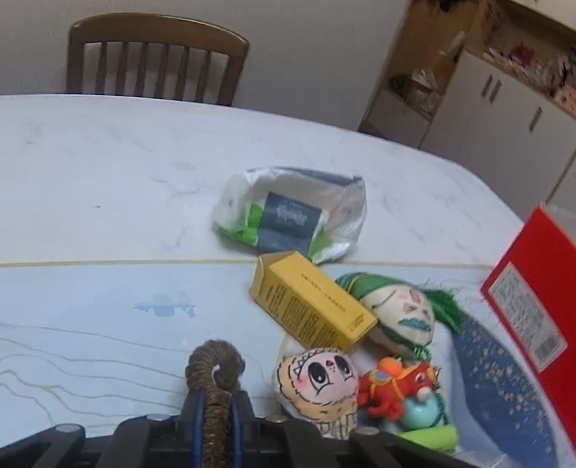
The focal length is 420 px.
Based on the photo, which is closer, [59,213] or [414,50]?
[59,213]

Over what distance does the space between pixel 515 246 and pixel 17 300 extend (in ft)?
1.319

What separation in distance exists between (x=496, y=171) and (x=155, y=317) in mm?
2404

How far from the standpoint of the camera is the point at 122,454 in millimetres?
72

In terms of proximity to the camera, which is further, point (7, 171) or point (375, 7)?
point (375, 7)

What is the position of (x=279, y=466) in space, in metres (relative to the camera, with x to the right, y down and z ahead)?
(-0.001, 0.056, 0.091)

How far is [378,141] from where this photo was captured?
633 mm

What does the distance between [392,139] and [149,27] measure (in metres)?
2.384

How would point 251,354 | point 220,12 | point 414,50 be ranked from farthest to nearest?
point 414,50 → point 220,12 → point 251,354

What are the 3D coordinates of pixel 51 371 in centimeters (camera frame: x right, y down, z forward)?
(-11.9, 6.7, 17.8)

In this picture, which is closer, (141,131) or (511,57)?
(141,131)

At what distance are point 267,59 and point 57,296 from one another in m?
1.133

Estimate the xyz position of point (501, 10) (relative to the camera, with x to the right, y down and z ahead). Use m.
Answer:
(1.457, -1.519, 2.218)

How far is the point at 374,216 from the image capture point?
1.397 feet

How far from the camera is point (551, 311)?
12.28 inches

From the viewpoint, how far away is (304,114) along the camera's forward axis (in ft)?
4.497

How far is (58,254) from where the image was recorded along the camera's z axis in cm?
24.2

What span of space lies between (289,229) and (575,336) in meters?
0.259

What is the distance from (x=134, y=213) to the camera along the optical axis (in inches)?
11.85

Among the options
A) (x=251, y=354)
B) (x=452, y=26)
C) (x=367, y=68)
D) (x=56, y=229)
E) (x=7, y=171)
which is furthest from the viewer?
(x=452, y=26)

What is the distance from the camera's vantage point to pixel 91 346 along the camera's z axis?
0.654 ft

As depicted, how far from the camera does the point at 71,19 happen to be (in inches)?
34.63

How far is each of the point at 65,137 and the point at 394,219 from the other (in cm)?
34.6
